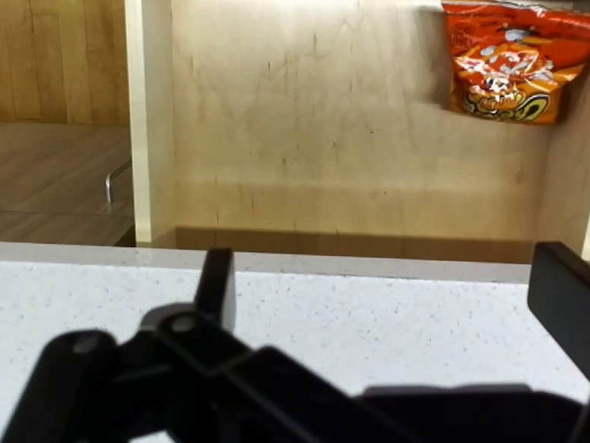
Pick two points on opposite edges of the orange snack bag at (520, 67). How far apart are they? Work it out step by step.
True size ≈ 9.0 cm
Endpoints: (514, 121), (529, 5)
Apparent size = √((529 - 514)² + (121 - 5)²) = 117 px
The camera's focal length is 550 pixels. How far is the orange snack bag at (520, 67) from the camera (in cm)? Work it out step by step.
Depth = focal length · true size / apparent size = 550 · 9.0 / 117 = 42.3 cm
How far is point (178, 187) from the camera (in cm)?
52.9
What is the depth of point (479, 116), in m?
0.480
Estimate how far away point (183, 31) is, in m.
0.488
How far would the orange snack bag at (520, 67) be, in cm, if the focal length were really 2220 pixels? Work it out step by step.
Depth = focal length · true size / apparent size = 2220 · 9.0 / 117 = 170.8 cm
